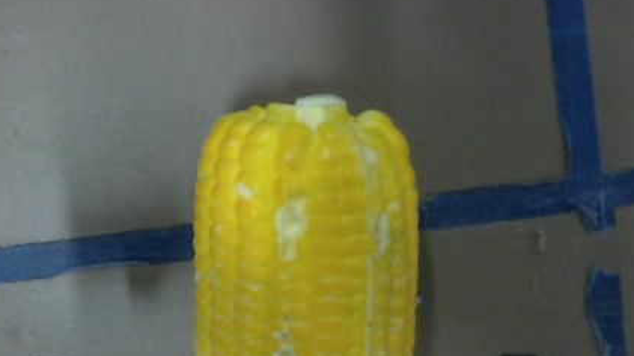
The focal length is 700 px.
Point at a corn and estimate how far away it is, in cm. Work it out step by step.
Position in the image: (306, 201)
Edge pixels: (196, 289), (416, 289)
Apparent size = 416 - 196 = 220 px
Actual size: about 4.9 cm
Depth = focal length * actual size / apparent size = 700 * 4.9 / 220 = 15.6 cm
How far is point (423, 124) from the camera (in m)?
0.188
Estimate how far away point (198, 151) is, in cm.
19.0
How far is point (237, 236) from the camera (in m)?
0.148
